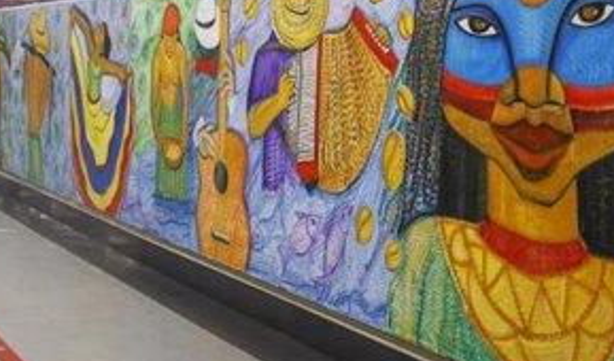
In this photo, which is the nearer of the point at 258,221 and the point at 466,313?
the point at 466,313

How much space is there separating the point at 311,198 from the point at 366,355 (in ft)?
3.12

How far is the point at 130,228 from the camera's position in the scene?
26.2 ft

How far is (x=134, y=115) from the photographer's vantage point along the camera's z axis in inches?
312

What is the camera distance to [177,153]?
23.7 feet

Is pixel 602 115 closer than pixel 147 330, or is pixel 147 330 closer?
pixel 602 115

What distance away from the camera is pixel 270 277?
20.1ft

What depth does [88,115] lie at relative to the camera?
29.0 ft

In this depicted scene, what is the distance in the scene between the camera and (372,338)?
521cm

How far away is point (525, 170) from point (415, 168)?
28.9 inches

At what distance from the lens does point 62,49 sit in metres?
9.43

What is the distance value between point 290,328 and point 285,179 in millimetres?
871

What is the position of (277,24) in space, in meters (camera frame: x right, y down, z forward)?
(-0.18, -0.92, 5.94)

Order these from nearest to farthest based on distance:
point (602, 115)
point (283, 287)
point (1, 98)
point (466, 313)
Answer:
point (602, 115) < point (466, 313) < point (283, 287) < point (1, 98)

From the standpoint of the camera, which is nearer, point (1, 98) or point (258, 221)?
point (258, 221)

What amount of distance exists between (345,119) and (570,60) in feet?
5.19

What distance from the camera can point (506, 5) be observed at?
14.1 ft

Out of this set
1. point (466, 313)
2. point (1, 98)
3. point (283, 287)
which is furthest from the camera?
point (1, 98)

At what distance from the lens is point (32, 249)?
8.35 meters

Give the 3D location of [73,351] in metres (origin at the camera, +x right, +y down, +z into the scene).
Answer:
(-1.30, 0.95, 5.52)

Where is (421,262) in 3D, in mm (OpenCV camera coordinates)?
(530, 383, 4850)

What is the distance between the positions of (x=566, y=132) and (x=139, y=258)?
4601 mm

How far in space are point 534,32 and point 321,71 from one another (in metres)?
1.60
